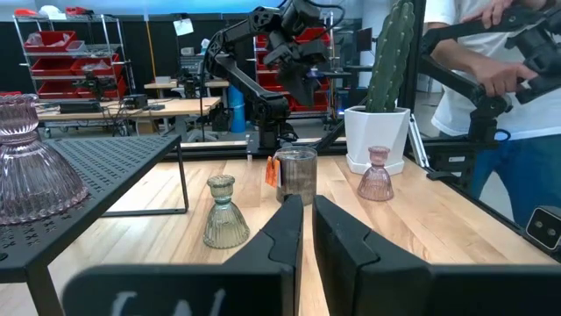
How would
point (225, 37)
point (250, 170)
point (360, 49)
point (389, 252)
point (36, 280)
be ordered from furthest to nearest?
point (360, 49) → point (225, 37) → point (250, 170) → point (36, 280) → point (389, 252)

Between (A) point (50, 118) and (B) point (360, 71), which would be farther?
(B) point (360, 71)

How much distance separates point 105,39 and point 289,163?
15.096ft

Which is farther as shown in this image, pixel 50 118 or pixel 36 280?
pixel 50 118

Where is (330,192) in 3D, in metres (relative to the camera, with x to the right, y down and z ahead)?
(0.095, 0.063, 0.560)

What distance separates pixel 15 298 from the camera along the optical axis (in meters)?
0.318

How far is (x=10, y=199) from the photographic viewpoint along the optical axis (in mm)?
211

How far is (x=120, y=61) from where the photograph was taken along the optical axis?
408.9cm

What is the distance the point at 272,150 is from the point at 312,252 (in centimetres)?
41.3

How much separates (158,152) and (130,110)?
2005 mm

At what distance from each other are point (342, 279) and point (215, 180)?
34.2cm

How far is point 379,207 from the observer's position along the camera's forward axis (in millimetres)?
502

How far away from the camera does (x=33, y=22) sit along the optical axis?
3.686 meters

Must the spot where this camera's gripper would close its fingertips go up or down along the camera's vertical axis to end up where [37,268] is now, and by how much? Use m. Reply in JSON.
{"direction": "down", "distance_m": 0.048}

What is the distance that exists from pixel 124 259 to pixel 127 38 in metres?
4.592

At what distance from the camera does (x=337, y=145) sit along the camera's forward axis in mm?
801

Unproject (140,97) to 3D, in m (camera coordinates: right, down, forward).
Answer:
(-1.106, -0.489, 2.196)

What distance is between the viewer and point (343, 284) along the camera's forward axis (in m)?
0.070

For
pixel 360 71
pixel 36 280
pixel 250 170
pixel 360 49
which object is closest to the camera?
pixel 36 280

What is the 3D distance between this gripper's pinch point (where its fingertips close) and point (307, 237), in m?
0.324

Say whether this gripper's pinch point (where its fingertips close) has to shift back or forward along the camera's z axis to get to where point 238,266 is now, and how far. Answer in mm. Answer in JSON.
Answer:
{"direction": "back", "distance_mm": 53}

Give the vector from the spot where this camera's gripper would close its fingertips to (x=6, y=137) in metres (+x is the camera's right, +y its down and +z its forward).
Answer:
(-0.220, -0.037, 0.104)

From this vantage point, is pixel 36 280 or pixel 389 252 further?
pixel 36 280

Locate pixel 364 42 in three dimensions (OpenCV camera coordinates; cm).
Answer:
(126.1, -183.0, 437.8)

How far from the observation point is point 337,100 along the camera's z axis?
177.01 inches

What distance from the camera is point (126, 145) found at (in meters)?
0.408

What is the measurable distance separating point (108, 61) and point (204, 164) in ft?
14.012
